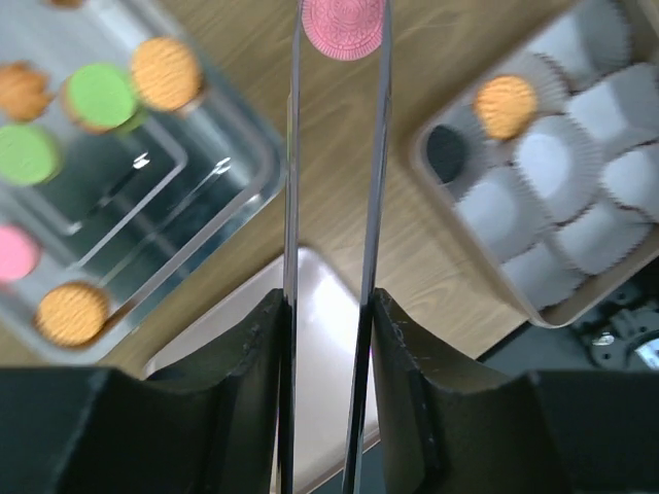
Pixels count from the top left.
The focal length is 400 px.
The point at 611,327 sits 35.4 centimetres from the camera.
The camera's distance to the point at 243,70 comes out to 30.6 centimetres.
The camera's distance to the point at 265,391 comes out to 10.3 centimetres.
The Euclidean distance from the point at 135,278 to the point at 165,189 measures 7.7 centimetres.
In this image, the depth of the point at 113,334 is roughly 32.5 centimetres.
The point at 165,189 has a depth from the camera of 31.7 centimetres.
